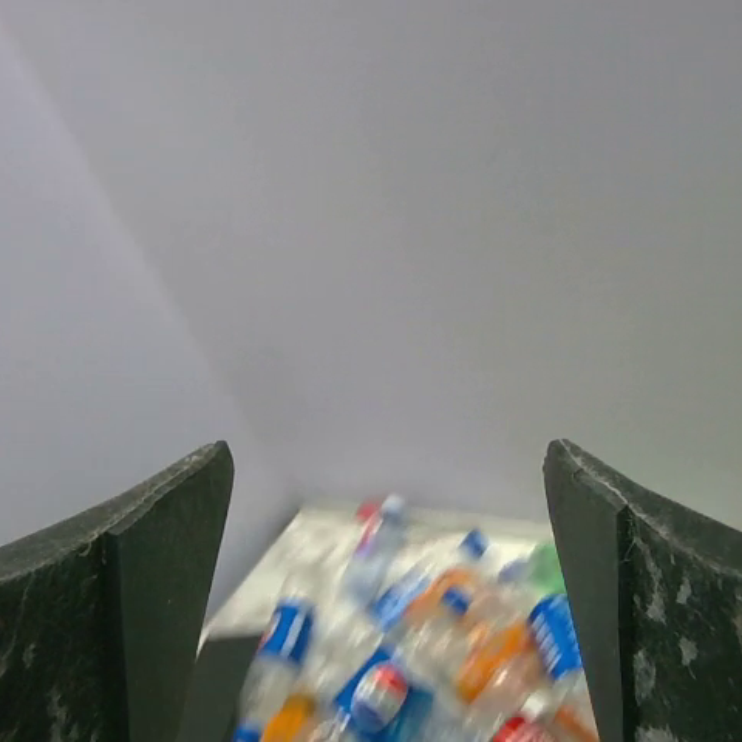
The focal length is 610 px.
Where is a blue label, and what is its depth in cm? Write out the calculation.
Pixel: (552, 626)
Opposite edges: (545, 598), (562, 676)
Span in pixels = sqrt((562 - 545)^2 + (676 - 598)^2) = 80 px
Real span ≈ 7.2 cm
Depth = focal length * real span / span in pixels = 610 * 7.2 / 80 = 54.9 cm
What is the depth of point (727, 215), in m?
0.50
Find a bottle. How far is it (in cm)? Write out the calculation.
Pixel: (384, 532)
Opposite edges: (358, 540), (394, 558)
Span in pixels = sqrt((394 - 358)^2 + (558 - 540)^2) = 40 px
Real span ≈ 6.1 cm
Depth = focal length * real span / span in pixels = 610 * 6.1 / 40 = 93.0 cm
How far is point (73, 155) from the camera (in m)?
0.82
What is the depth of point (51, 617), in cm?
7.4
